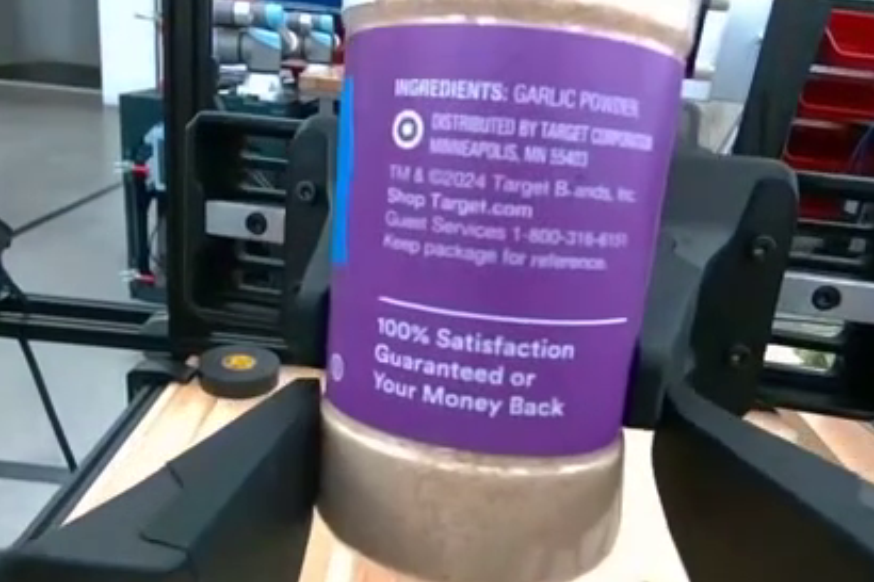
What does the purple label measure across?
4.1 centimeters.

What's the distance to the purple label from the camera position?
7.7 centimeters.

